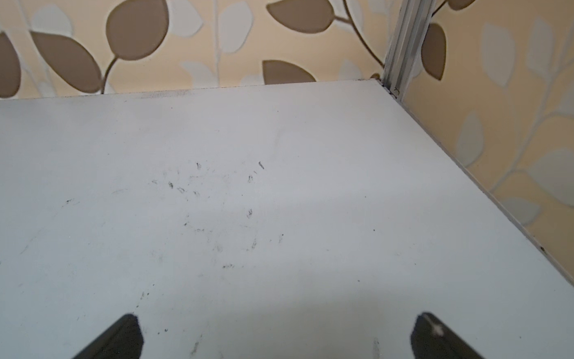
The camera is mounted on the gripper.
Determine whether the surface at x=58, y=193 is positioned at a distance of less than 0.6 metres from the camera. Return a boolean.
true
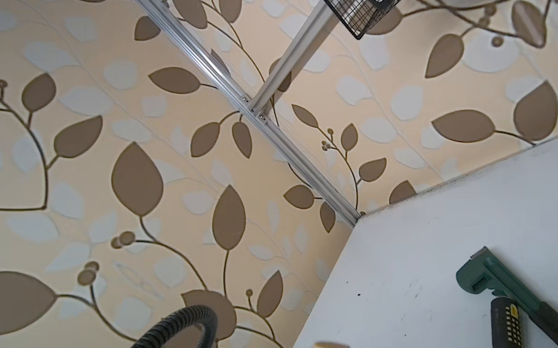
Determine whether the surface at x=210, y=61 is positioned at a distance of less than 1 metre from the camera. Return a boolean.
true
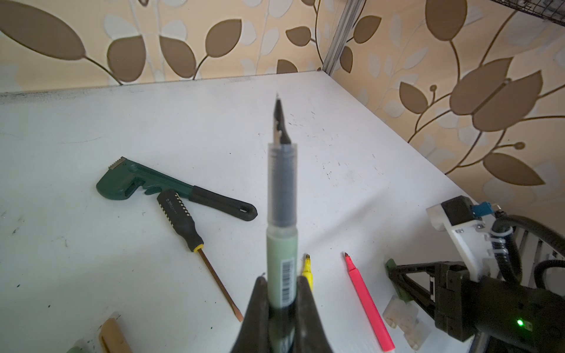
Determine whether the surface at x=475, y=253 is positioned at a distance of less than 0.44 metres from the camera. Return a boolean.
true
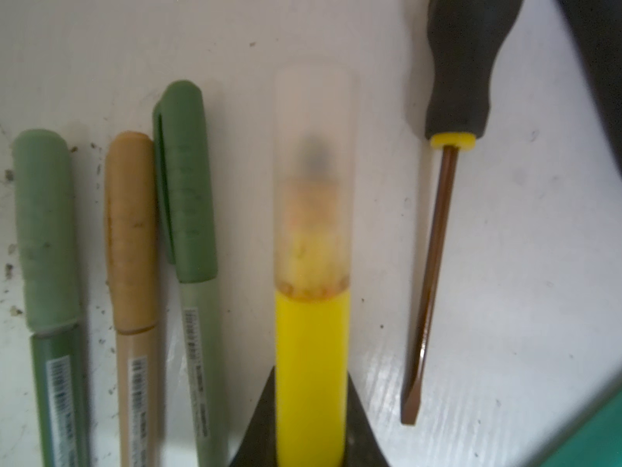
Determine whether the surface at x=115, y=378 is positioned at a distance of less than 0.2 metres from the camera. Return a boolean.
true
